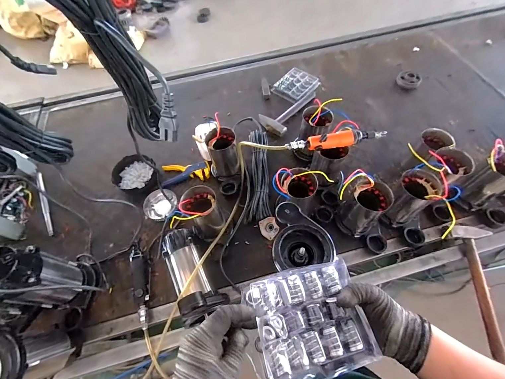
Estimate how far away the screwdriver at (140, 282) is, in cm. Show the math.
Opposite edges: (137, 243), (144, 330)
Physical size across the line of sight ≈ 24.3 cm
Apparent size = sqrt((144 - 137)^2 + (330 - 243)^2) = 87 px
Focal length ≈ 240 px
Distance = focal length * physical size / apparent size = 240 * 24.3 / 87 = 67.0 cm
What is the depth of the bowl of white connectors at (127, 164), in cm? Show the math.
Opposite edges: (111, 175), (156, 175)
Physical size across the line of sight ≈ 15.7 cm
Apparent size = 156 - 111 = 45 px
Distance = focal length * physical size / apparent size = 240 * 15.7 / 45 = 83.7 cm
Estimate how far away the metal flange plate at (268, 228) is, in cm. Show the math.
Opposite edges: (262, 219), (272, 240)
Physical size across the line of sight ≈ 6.8 cm
Apparent size = sqrt((272 - 262)^2 + (240 - 219)^2) = 23 px
Distance = focal length * physical size / apparent size = 240 * 6.8 / 23 = 71.0 cm
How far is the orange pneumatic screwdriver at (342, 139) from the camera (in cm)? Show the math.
Opposite edges: (286, 146), (387, 132)
Physical size across the line of sight ≈ 27.4 cm
Apparent size = sqrt((387 - 286)^2 + (146 - 132)^2) = 102 px
Distance = focal length * physical size / apparent size = 240 * 27.4 / 102 = 64.5 cm
